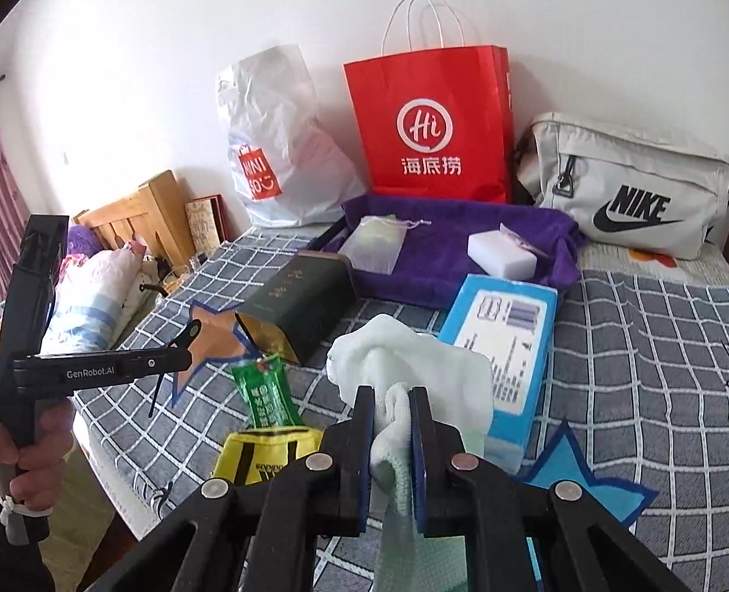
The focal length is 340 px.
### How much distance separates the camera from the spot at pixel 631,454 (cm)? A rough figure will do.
Around 17cm.

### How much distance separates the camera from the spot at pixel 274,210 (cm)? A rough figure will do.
Around 58cm.

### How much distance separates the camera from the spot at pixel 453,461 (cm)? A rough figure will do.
Around 7cm.

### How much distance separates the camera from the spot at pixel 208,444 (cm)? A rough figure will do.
Around 28cm.

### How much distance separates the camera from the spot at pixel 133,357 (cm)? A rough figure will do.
Around 18cm.

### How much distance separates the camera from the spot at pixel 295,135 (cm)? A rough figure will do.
Around 48cm.

